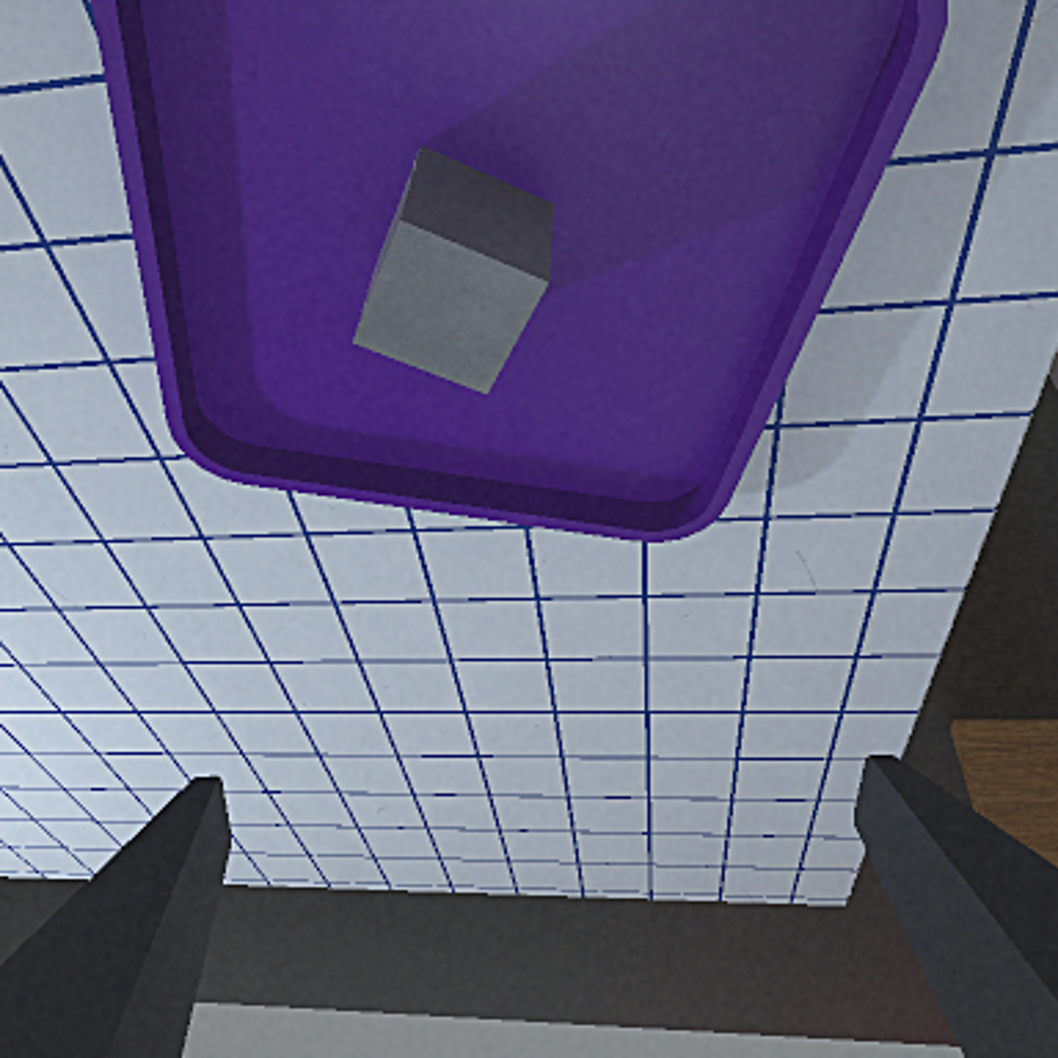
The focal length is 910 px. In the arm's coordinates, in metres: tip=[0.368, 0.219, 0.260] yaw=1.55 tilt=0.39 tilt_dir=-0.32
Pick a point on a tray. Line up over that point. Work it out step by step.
Tray: pixel (552, 100)
Going straight down, the gripper lands at: (572, 96)
Gap right in the picture ≈ -0.006 m
Gap up in the picture ≈ -0.001 m
Picture right, in the arm's axes = (cos(yaw), sin(yaw)) = (cos(1.55), sin(1.55)) = (0.021, 1.000)
Picture up, in the arm's axes = (-sin(yaw), cos(yaw)) = (-1.000, 0.021)
Move = gap right × picture right + gap up × picture up = -0.006 × (0.021, 1.000) + (-0.001) × (-1.000, 0.021) = (0.001, -0.006) m
New position = tip + move = (0.368, 0.219) + (0.001, -0.006) = (0.369, 0.213) m
Distance to move = √(0.001² + (-0.006)²) = 0.006 m
Lined up already (within 0.02 m)? 0.006 < 0.02, so yes
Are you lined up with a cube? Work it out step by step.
Cube: pixel (458, 271)
Going straight down, the gripper lands at: (572, 96)
Gap right in the picture ≈ -0.028 m
Gap up in the picture ≈ -0.031 m
Picture right, in the arm's axes = (cos(yaw), sin(yaw)) = (cos(1.55), sin(1.55)) = (0.021, 1.000)
Picture up, in the arm's axes = (-sin(yaw), cos(yaw)) = (-1.000, 0.021)
Move = gap right × picture right + gap up × picture up = -0.028 × (0.021, 1.000) + (-0.031) × (-1.000, 0.021) = (0.030, -0.029) m
New position = tip + move = (0.368, 0.219) + (0.030, -0.029) = (0.398, 0.190) m
Distance to move = √(0.030² + (-0.029)²) = 0.042 m
Lined up (within 0.02 m)? 0.042 ≥ 0.02, so no
